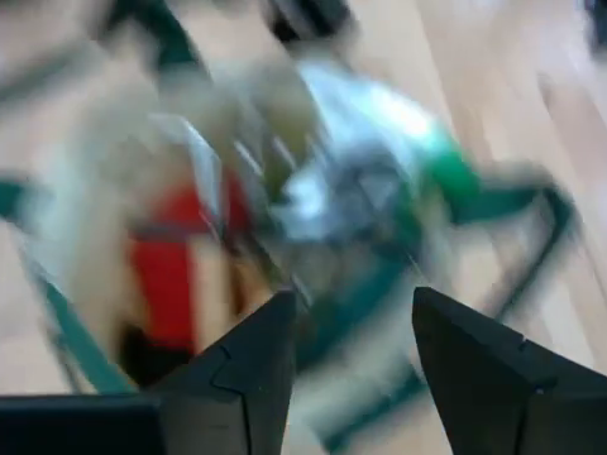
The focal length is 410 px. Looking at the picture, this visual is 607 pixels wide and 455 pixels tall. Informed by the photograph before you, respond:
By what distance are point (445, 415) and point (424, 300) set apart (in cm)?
2.6

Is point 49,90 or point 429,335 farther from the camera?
point 49,90

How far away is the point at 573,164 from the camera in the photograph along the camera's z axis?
36.0 centimetres

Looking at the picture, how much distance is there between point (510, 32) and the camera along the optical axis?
459 millimetres

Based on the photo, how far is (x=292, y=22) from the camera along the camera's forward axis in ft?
0.74

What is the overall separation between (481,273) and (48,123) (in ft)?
1.36

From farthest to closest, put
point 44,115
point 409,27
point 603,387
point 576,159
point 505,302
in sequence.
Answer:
1. point 409,27
2. point 44,115
3. point 576,159
4. point 505,302
5. point 603,387

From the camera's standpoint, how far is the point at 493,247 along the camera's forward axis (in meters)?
0.32

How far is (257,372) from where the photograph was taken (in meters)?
0.07

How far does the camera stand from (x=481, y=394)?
0.07m

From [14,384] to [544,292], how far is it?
14.96 inches

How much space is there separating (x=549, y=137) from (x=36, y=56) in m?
0.53

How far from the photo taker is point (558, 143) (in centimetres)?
37.4

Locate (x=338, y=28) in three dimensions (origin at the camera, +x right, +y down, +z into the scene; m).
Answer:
(0.019, -0.109, 0.223)

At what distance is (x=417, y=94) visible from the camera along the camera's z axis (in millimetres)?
409

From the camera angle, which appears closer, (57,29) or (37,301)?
(37,301)

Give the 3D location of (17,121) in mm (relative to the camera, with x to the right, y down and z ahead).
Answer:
(-276, -102, 398)

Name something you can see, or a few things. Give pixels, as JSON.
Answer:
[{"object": "bag", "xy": [355, 303]}]
